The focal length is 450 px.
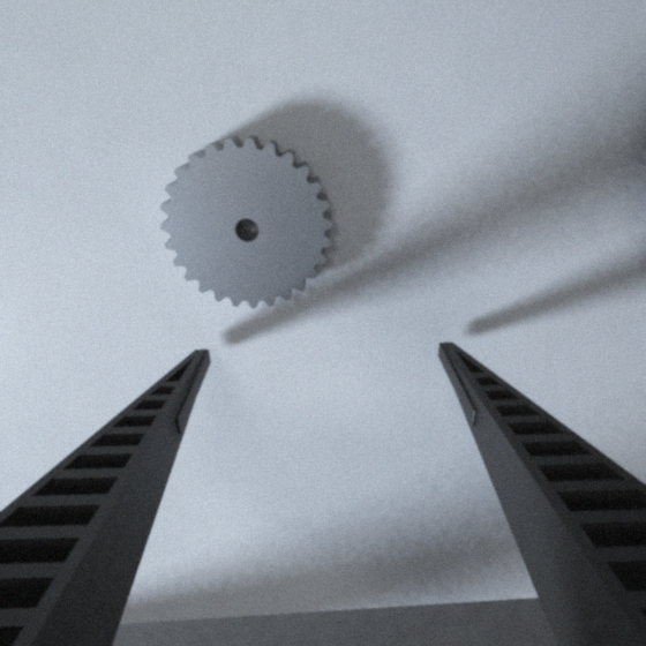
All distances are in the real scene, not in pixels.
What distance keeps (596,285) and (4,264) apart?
21.0 centimetres

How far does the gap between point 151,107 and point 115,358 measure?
0.091 m

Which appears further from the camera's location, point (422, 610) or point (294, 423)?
point (422, 610)

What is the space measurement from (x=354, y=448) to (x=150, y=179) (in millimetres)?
132

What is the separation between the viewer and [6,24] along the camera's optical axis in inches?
4.87

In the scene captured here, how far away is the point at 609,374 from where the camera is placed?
17.9cm

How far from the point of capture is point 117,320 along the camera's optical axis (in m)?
0.164

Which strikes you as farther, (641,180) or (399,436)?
(399,436)

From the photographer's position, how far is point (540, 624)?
157.1 centimetres

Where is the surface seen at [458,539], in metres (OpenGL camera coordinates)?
(0.067, -0.107, -0.221)

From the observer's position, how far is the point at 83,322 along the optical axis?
164mm

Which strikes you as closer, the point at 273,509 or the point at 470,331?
the point at 470,331

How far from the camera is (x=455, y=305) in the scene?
0.539 ft

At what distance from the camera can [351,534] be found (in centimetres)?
21.8

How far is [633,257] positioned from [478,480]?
11.2 cm

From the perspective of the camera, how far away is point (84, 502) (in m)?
0.091

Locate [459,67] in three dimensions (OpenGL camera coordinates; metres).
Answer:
(0.040, 0.075, -0.131)
